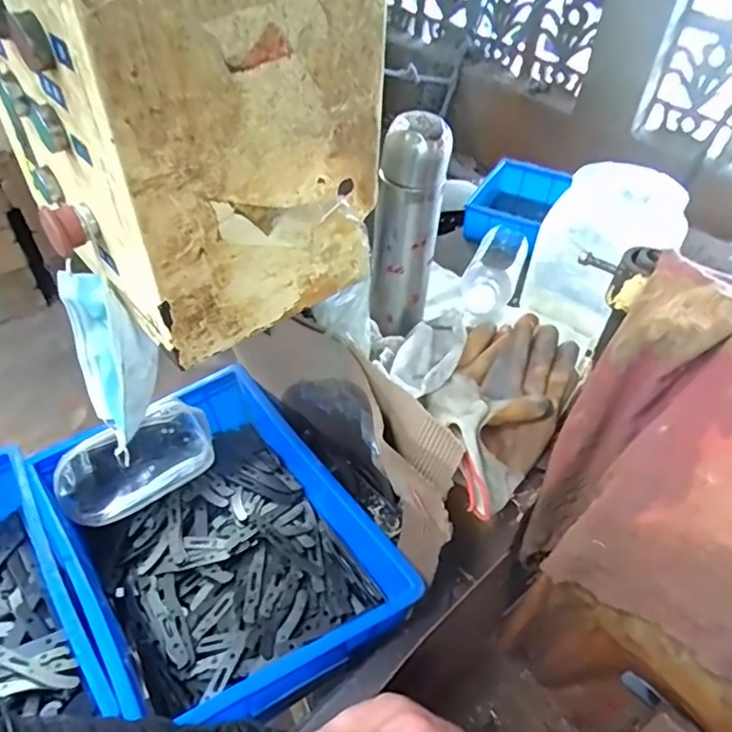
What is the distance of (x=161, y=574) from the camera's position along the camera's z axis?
69.5 centimetres

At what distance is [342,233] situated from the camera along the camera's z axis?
0.48 m

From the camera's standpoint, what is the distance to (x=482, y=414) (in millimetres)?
538

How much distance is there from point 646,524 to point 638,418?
0.08 m

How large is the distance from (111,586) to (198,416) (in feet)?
0.76

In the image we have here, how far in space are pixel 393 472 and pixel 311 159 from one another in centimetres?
29.0

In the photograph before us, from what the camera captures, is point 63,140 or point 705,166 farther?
point 705,166

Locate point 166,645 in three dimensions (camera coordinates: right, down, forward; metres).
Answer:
(-0.220, 0.309, 0.634)

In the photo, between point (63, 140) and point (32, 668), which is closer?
point (63, 140)

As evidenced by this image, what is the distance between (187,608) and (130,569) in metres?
0.09

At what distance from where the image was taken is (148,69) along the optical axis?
1.024ft

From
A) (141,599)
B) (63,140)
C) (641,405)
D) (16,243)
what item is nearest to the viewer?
(63,140)

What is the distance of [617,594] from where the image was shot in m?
0.44

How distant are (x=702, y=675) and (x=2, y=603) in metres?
0.72

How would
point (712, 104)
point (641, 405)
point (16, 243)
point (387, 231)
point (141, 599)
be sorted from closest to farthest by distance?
point (641, 405) < point (387, 231) < point (141, 599) < point (16, 243) < point (712, 104)

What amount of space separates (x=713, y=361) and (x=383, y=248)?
1.099 ft

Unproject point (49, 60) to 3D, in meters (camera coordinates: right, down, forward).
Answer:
(-0.182, -0.176, 0.338)

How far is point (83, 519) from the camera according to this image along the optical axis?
73.2 centimetres

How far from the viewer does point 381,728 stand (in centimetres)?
39.9

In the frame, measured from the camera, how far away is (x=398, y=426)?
21.24 inches

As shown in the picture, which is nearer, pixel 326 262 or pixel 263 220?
pixel 263 220

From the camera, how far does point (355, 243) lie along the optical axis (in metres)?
0.50

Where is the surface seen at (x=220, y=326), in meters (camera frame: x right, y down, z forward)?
(-0.113, -0.031, 0.452)
